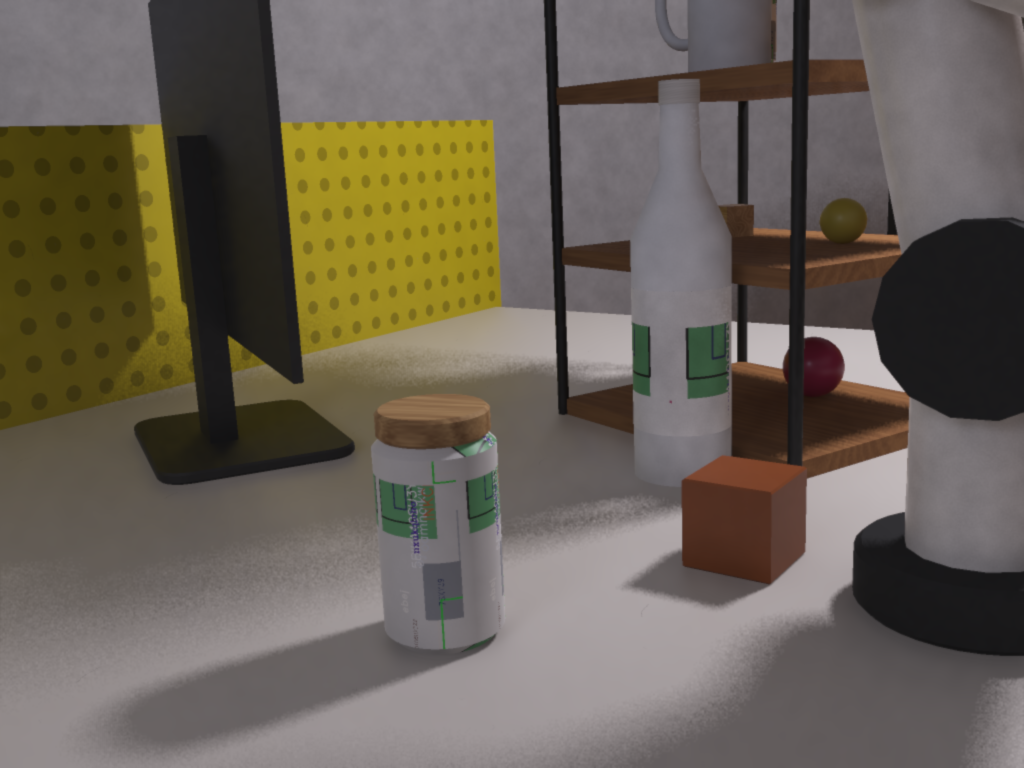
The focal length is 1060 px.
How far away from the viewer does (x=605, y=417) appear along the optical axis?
0.990 metres

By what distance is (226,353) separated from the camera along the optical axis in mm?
945

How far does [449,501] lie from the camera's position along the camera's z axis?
1.756ft

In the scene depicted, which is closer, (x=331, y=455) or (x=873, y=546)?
(x=873, y=546)

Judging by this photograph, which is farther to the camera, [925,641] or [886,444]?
[886,444]

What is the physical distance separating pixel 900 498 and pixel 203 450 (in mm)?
577

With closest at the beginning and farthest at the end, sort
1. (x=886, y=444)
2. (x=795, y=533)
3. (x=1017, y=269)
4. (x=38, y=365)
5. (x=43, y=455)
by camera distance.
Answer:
(x=1017, y=269) < (x=795, y=533) < (x=886, y=444) < (x=43, y=455) < (x=38, y=365)

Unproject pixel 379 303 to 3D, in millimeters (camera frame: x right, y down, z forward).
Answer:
(-190, -116, 1522)

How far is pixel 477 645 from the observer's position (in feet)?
1.846

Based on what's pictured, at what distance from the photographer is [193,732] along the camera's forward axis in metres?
0.494

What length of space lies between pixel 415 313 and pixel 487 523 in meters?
1.061

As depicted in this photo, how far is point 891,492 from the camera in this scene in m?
0.776

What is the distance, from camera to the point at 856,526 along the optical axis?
0.713 metres

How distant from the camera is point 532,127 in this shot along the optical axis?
3.033 m

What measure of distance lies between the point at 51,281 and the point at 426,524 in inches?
29.26

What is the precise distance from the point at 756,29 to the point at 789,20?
259.3 cm

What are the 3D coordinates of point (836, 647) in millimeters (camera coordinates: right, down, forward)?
(168, 136, 547)

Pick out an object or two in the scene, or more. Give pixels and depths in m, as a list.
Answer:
- monitor [229,244]: 0.885 m
